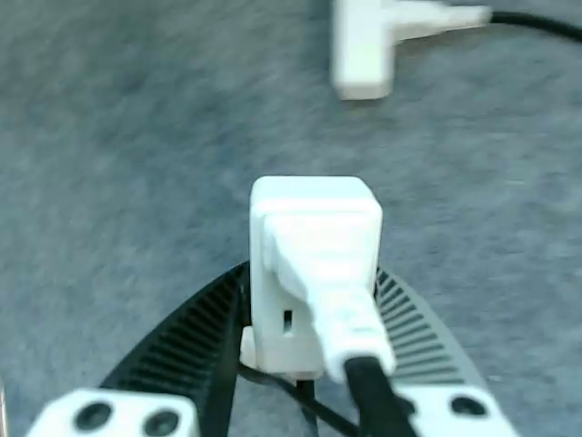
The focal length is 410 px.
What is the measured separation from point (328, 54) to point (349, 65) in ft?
0.091

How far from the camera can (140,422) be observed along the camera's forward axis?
7.4 cm

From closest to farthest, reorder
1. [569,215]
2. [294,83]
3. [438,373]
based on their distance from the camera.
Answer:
[438,373] → [569,215] → [294,83]

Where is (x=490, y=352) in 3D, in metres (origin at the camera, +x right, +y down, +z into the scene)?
(0.099, 0.068, 0.204)

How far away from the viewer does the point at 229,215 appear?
275 millimetres

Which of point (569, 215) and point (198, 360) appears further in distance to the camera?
point (569, 215)

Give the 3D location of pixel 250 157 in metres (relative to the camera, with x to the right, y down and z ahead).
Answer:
(-0.025, -0.037, 0.268)

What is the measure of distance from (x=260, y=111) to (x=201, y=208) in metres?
0.078

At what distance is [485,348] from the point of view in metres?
0.205

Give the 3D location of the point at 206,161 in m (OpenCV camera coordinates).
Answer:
(-0.057, -0.037, 0.284)

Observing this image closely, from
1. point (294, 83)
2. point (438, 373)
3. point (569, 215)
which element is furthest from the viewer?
point (294, 83)

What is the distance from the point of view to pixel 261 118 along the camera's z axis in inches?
10.36

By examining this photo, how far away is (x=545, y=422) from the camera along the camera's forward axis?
19.3 cm

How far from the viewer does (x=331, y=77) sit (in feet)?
0.791

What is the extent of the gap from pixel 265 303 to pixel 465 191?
0.451ft

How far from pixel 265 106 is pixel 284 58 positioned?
1.23 inches

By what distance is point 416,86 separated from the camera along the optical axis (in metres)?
0.221

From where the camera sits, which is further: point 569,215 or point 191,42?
point 191,42

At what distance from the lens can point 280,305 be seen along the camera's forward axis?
0.116 m

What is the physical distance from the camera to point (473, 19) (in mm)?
206

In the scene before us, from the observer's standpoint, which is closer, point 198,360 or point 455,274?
point 198,360

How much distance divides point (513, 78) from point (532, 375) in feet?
0.468

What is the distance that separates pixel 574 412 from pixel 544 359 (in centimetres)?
2.6
